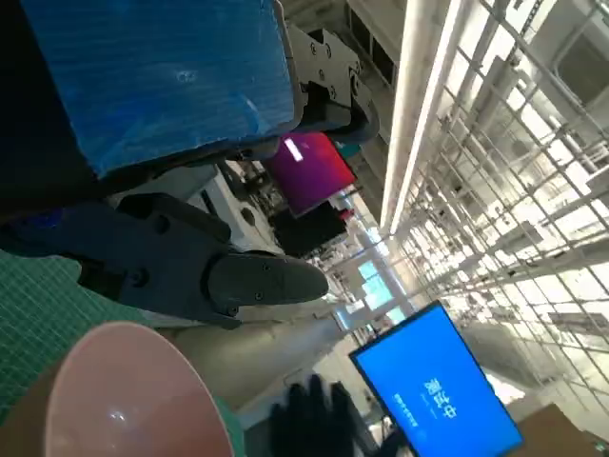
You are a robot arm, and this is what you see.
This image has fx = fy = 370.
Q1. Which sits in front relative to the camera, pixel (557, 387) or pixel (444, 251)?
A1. pixel (557, 387)

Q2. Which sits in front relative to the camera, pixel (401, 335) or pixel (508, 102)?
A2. pixel (401, 335)

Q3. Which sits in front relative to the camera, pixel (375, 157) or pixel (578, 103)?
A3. pixel (578, 103)

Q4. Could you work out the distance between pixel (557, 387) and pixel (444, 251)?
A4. roughly 2.12 m

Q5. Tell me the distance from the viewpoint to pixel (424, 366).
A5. roughly 1.17 m

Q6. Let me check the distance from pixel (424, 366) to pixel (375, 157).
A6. roughly 4.48 m

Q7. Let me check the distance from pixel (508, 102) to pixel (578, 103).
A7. roughly 0.73 m

